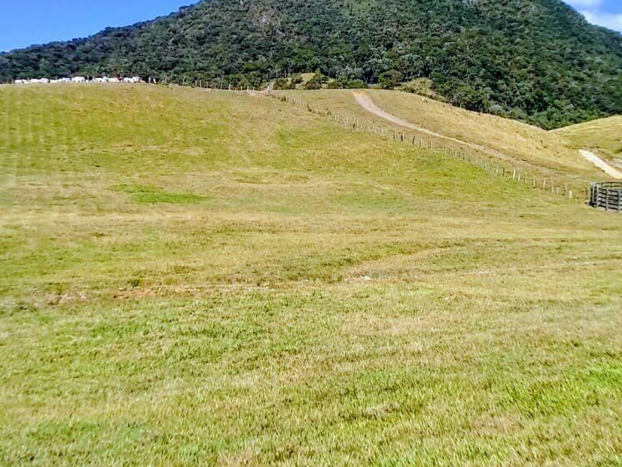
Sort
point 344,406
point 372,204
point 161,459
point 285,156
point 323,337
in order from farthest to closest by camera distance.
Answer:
1. point 285,156
2. point 372,204
3. point 323,337
4. point 344,406
5. point 161,459

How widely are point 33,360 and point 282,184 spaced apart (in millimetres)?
38520

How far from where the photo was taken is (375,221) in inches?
1359

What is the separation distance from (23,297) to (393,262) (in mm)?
12446

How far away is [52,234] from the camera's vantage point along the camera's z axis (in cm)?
2731

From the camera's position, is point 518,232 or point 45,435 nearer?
point 45,435

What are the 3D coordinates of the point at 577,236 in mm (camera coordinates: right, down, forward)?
(12640, 63, 31468)

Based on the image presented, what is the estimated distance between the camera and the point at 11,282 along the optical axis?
62.6ft

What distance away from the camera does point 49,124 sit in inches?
2450

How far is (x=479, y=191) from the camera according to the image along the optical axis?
50.6 m

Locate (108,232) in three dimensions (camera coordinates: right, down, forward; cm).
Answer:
(-911, -4, 2814)

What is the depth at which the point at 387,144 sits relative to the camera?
212 ft

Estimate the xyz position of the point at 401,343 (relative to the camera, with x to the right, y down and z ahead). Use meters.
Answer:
(1.63, 1.99, 11.94)

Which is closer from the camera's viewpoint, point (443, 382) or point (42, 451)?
point (42, 451)

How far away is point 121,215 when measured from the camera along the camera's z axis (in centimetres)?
3359

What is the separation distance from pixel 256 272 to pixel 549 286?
8.85 m

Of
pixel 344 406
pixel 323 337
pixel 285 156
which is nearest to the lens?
pixel 344 406

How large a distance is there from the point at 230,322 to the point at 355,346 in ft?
11.6

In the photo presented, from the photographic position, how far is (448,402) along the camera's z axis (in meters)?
8.62

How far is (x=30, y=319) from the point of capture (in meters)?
14.8

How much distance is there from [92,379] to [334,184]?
132 feet

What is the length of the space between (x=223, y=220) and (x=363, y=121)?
46693 mm

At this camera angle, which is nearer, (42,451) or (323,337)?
(42,451)
